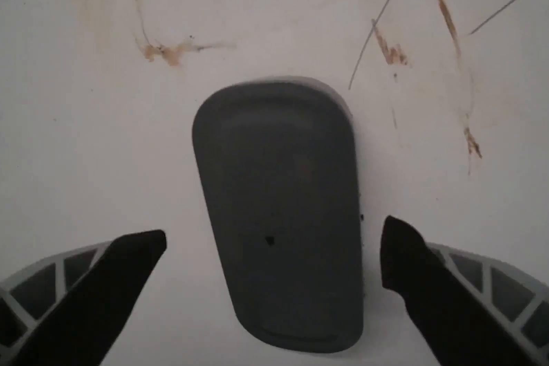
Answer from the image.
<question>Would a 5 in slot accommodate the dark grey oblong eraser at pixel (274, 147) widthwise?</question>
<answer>yes</answer>
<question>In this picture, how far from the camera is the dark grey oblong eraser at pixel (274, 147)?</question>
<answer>about 11.4 cm</answer>
